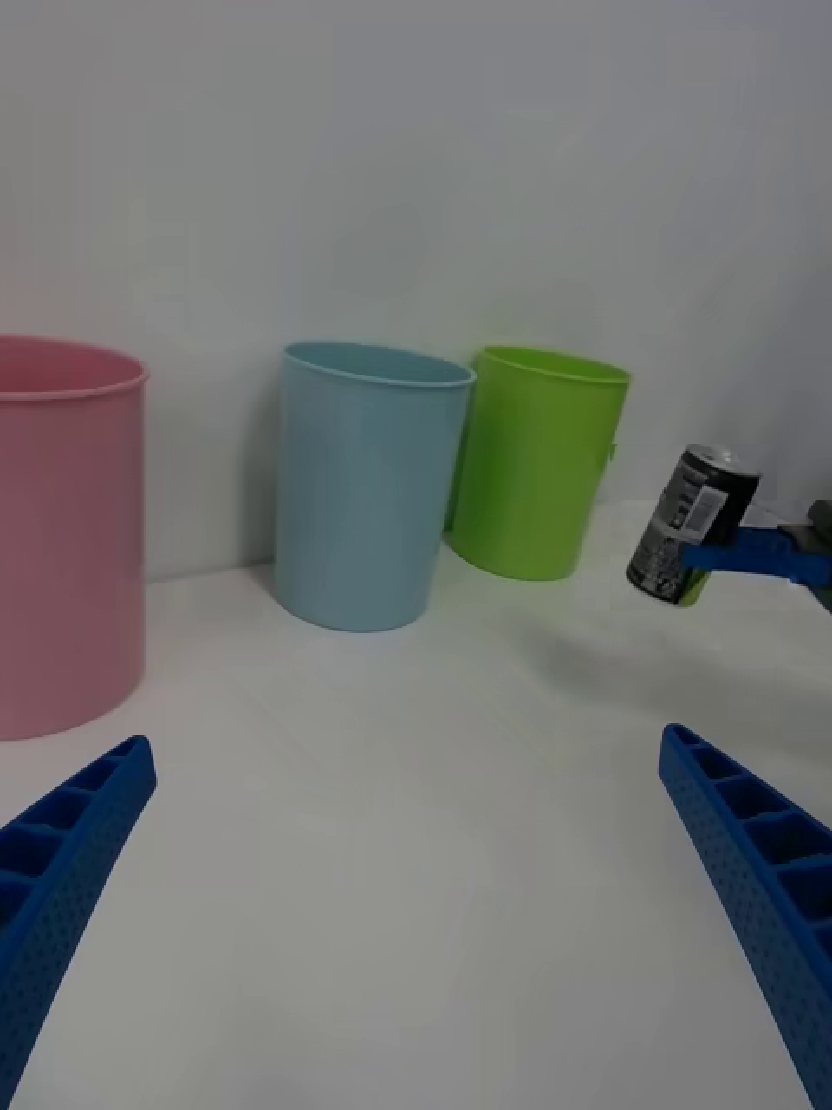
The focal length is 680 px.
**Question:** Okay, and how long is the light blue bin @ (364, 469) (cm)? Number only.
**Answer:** 25.3

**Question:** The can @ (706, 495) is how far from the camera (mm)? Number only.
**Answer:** 442

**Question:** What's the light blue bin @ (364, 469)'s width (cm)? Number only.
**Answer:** 13.5

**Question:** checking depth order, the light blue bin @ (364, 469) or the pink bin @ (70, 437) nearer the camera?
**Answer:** pink bin

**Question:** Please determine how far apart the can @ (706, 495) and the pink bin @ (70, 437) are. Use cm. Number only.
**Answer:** 37.8

